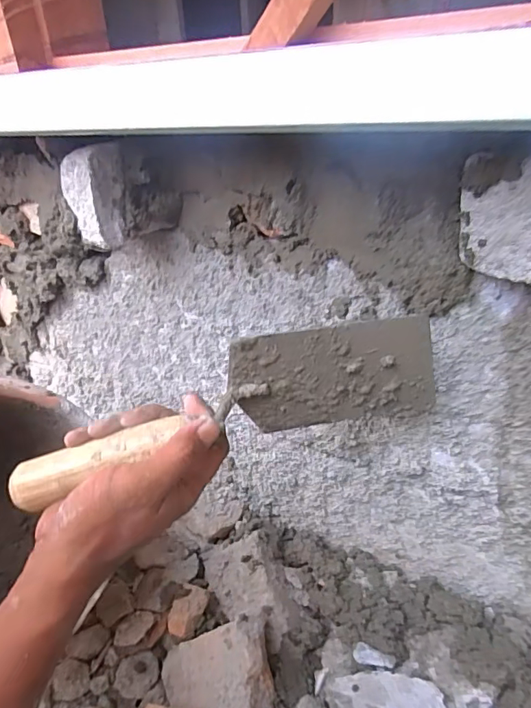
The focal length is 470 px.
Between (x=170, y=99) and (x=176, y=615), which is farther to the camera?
(x=176, y=615)

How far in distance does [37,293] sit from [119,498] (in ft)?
1.105

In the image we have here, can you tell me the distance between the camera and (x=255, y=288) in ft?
1.311

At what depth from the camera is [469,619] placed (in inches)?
15.84

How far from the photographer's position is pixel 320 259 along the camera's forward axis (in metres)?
0.357

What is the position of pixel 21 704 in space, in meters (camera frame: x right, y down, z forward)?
(-0.126, 0.182, 0.244)

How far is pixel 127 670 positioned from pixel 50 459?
0.277m

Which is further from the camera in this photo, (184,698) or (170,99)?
(184,698)

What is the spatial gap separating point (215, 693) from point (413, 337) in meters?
0.352

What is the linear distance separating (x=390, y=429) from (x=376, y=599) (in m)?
0.169

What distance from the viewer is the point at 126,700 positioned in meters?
0.448

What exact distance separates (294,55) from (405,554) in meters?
0.432

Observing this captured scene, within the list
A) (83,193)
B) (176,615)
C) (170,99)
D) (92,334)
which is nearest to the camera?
(170,99)

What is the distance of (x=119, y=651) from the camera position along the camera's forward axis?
470 mm

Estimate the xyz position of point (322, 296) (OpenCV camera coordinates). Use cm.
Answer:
(4.4, -4.5, 37.2)

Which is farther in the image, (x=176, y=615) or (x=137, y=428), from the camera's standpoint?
(x=176, y=615)

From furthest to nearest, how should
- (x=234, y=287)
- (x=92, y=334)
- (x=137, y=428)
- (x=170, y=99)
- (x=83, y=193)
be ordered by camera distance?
(x=92, y=334) → (x=234, y=287) → (x=83, y=193) → (x=137, y=428) → (x=170, y=99)

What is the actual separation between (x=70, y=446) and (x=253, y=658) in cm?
25.1

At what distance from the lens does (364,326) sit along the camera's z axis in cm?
30.4

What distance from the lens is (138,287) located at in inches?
18.40

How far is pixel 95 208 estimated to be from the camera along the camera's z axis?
0.353 meters

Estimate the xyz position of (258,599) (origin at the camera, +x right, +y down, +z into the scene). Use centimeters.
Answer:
(-0.6, 24.0, 46.1)

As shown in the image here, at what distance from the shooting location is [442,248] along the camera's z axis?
0.302m
